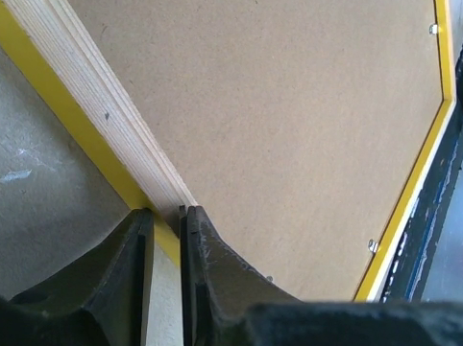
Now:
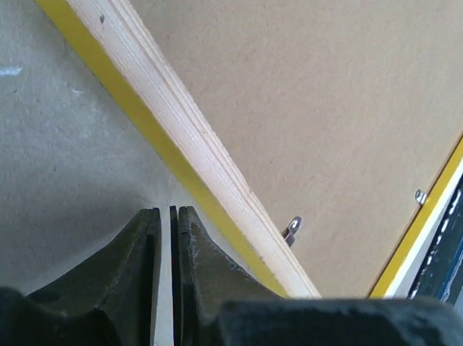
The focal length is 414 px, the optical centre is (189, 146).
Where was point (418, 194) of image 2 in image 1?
[370, 243]
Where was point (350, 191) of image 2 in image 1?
[315, 247]
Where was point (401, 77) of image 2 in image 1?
[352, 140]
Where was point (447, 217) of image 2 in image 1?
[396, 258]
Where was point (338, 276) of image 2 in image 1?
hidden
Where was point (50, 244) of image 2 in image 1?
hidden
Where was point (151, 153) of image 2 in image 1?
hidden
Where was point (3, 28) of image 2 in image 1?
[16, 136]
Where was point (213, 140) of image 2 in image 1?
hidden
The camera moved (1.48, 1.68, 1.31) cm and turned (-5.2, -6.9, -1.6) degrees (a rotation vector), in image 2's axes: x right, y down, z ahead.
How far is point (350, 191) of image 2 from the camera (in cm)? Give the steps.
In image 1: (315, 247)
Lens distortion: small
Without the rotation = (315, 247) rotated by (5.2, 6.9, 1.6) degrees = (366, 216)
Parallax in y = 216 − 191 = 25 px
Pixels from centre = 216 − 146 = 70 px
Depth = (focal length × move down − pixels from centre × move ahead) ÷ parallax = (414 × 1.68 − 70 × 1.31) ÷ 25 = (695.52 − 91.7) ÷ 25 = 603.82 ÷ 25 = 24.2 cm
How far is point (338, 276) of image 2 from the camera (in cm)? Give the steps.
In image 1: hidden, so can't triangulate
Estimated depth ≈ 25.6 cm
